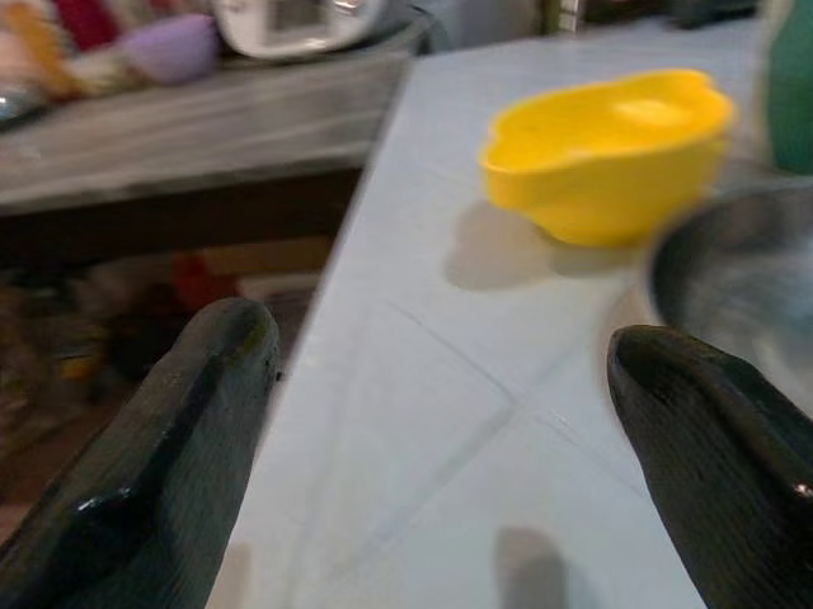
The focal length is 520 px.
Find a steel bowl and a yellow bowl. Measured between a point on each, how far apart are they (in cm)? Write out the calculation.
Steel bowl: pixel (729, 272), depth: about 20.1 cm
Yellow bowl: pixel (607, 136), depth: about 28.5 cm
Gap across the image: about 8.1 cm
Depth gap = 28.5 - 20.1 = 8.4 cm
Total distance = sqrt(gap across the image^2 + depth gap^2) = sqrt(8.1^2 + 8.4^2) = 11.7 cm
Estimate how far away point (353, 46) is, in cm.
76.9
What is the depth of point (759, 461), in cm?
6.2
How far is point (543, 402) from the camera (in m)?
0.180
